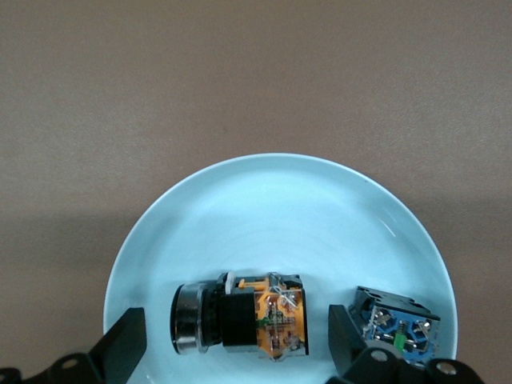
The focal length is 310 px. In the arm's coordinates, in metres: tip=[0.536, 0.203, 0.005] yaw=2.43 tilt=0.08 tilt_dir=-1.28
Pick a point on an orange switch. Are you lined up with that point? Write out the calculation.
Orange switch: pixel (240, 325)
Where the gripper would land: (239, 312)
Error right in the picture ≈ 0.001 m
Error up in the picture ≈ 0.000 m
Picture right, in the arm's axes = (cos(yaw), sin(yaw)) = (cos(2.43), sin(2.43)) = (-0.757, 0.653)
Picture up, in the arm's axes = (-sin(yaw), cos(yaw)) = (-0.653, -0.757)
Move = error right × picture right + error up × picture up = 0.001 × (-0.757, 0.653) + 0.000 × (-0.653, -0.757) = (-0.001, 0.001) m
New position = tip + move = (0.536, 0.203) + (-0.001, 0.001) = (0.535, 0.204) m
Distance to move = √((-0.001)² + 0.001²) = 0.001 m
Lined up (within 0.02 m)? 0.001 < 0.02, so yes
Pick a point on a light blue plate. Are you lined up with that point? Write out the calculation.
Light blue plate: pixel (281, 208)
Where the gripper would land: (239, 312)
Error right in the picture ≈ 0.023 m
Error up in the picture ≈ 0.054 m
Picture right, in the arm's axes = (cos(yaw), sin(yaw)) = (cos(2.43), sin(2.43)) = (-0.757, 0.653)
Picture up, in the arm's axes = (-sin(yaw), cos(yaw)) = (-0.653, -0.757)
Move = error right × picture right + error up × picture up = 0.023 × (-0.757, 0.653) + 0.054 × (-0.653, -0.757) = (-0.053, -0.026) m
New position = tip + move = (0.536, 0.203) + (-0.053, -0.026) = (0.483, 0.177) m
Distance to move = √((-0.053)² + (-0.026)²) = 0.059 m
Lined up (within 0.02 m)? 0.059 ≥ 0.02, so no
